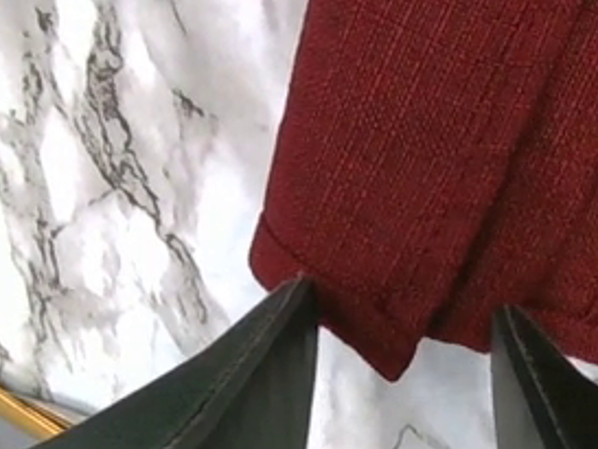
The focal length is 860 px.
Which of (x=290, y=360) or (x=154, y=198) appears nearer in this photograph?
(x=290, y=360)

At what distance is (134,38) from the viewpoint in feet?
0.606

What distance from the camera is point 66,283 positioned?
0.680 feet

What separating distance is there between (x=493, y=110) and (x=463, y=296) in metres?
0.036

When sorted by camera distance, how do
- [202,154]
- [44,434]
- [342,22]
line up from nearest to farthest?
[342,22], [202,154], [44,434]

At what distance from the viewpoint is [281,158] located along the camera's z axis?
15.8 cm

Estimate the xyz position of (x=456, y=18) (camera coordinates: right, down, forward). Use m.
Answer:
(0.026, -0.033, 0.136)

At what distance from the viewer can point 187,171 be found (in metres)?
0.189

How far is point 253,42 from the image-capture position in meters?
0.176

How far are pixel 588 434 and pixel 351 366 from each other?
4.14 inches

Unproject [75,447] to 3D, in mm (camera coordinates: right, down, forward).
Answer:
(-22, 22, 89)

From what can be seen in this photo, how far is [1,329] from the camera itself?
0.712ft

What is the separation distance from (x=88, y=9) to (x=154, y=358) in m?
0.078

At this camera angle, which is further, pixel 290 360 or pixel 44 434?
pixel 44 434

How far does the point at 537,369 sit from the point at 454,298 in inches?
1.99

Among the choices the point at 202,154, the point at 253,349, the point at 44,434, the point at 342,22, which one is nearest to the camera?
the point at 253,349

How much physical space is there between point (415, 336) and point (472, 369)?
0.098ft

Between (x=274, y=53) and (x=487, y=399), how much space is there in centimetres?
8.4

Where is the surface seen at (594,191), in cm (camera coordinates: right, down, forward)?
(5.2, -0.6, 14.4)

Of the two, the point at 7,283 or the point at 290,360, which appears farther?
the point at 7,283

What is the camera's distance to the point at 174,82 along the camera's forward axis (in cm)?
18.4

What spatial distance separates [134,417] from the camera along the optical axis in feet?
0.318

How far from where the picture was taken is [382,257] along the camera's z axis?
152 millimetres
